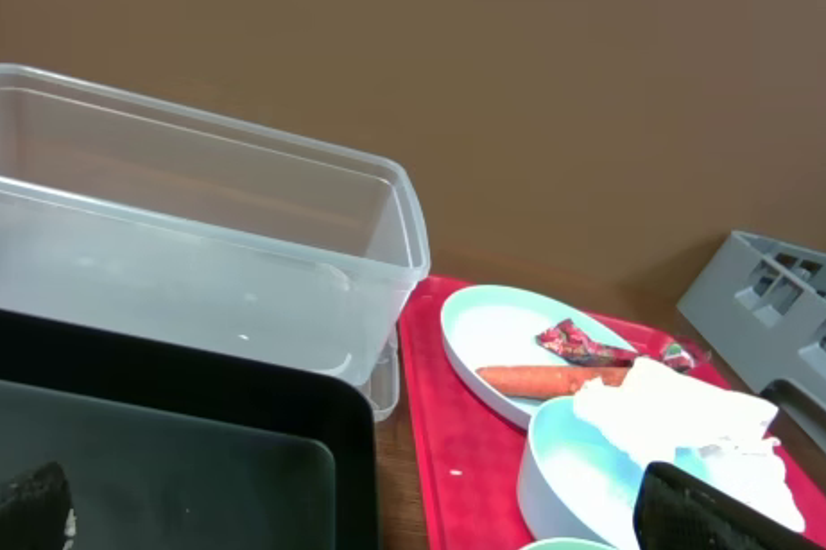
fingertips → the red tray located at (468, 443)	0.28 m
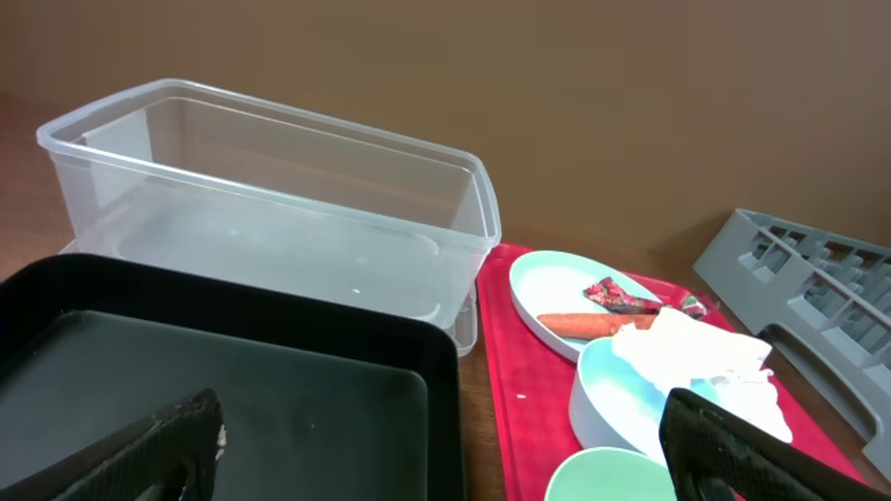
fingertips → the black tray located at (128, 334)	0.29 m
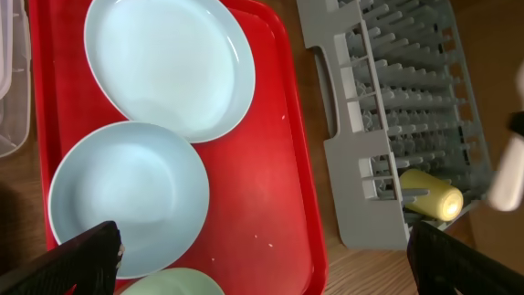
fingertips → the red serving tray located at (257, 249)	0.27 m
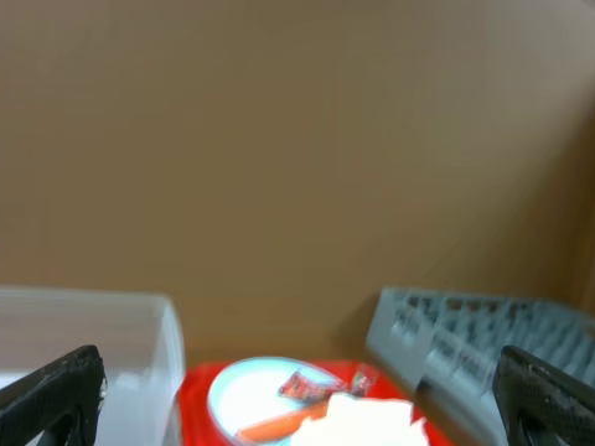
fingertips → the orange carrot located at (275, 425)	0.38 m
